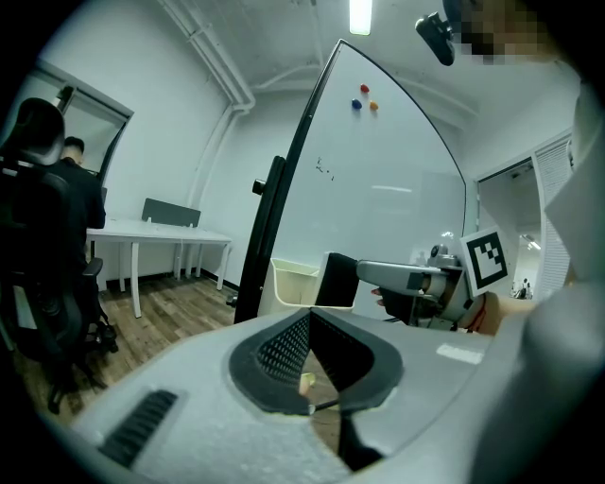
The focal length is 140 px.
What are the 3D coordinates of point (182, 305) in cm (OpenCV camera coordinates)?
(-133.6, 71.8, 120.3)

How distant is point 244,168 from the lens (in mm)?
1797

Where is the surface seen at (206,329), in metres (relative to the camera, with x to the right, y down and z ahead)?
(-0.925, 0.840, 1.059)

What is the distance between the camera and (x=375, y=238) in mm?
320

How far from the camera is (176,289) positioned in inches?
55.03

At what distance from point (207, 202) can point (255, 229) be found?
226.0cm

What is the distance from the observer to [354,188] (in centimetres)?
28.3

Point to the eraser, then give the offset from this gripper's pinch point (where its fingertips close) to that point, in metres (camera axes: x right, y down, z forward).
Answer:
(336, 281), offset (0.035, 0.003, 0.079)

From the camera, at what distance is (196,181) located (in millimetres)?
1654

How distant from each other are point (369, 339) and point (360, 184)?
0.30 meters

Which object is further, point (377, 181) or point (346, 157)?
point (377, 181)

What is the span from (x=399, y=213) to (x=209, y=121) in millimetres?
2536

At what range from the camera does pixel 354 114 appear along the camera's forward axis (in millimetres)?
266

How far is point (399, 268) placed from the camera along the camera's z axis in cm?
13.8

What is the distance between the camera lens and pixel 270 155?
1.74m

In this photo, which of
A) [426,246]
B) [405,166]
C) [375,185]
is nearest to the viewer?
[375,185]

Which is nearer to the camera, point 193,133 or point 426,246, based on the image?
point 426,246

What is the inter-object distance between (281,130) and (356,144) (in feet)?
6.57
